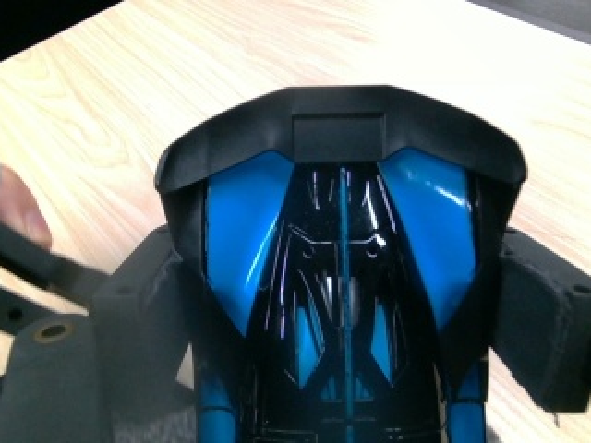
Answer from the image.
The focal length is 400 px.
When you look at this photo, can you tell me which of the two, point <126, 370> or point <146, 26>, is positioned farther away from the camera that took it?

point <146, 26>

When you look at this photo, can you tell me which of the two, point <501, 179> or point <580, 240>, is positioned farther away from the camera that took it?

point <580, 240>

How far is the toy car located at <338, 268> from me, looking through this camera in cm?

7.4 centimetres

